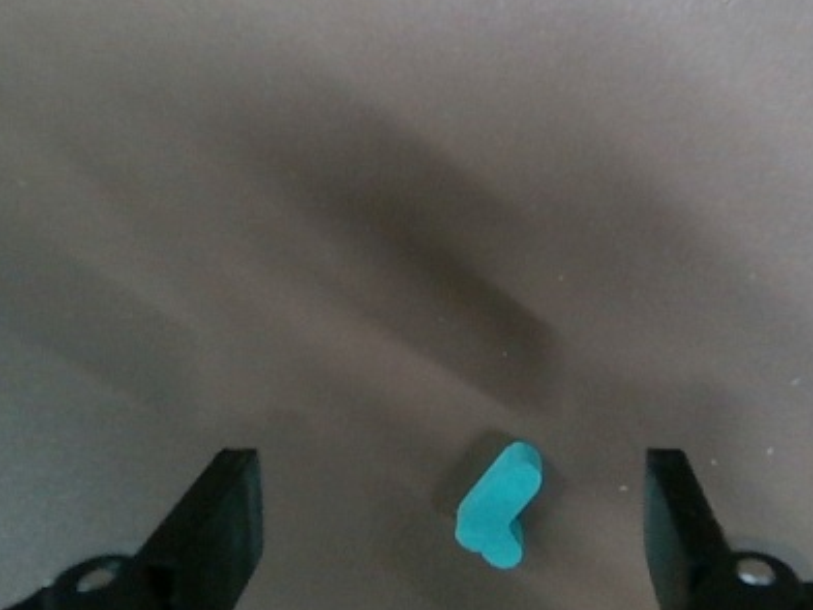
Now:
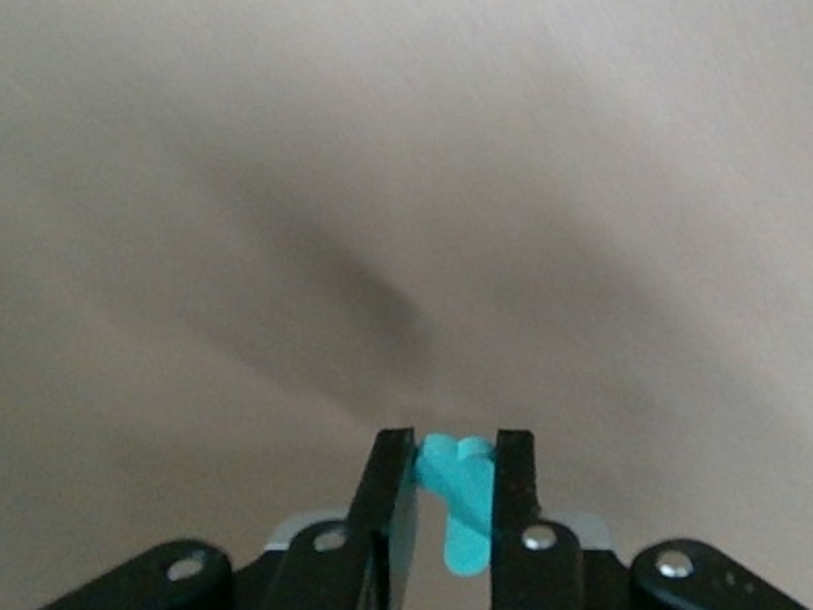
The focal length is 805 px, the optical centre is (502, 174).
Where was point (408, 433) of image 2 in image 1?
on the gripper
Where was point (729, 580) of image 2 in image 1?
on the gripper
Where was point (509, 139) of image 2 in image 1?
out of view
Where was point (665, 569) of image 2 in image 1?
on the gripper
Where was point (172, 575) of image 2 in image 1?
on the gripper
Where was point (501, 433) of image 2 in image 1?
on the gripper
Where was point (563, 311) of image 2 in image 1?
out of view
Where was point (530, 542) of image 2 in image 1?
on the gripper
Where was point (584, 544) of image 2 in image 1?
on the gripper
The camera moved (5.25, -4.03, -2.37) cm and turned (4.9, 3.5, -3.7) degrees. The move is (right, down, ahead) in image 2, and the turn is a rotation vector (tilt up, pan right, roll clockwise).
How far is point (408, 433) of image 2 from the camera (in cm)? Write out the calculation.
Same point in image 1: it moves with the camera, so can't triangulate
Depth ≈ 16.1 cm
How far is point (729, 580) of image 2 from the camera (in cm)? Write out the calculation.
Same point in image 1: it moves with the camera, so can't triangulate
Depth ≈ 10.6 cm
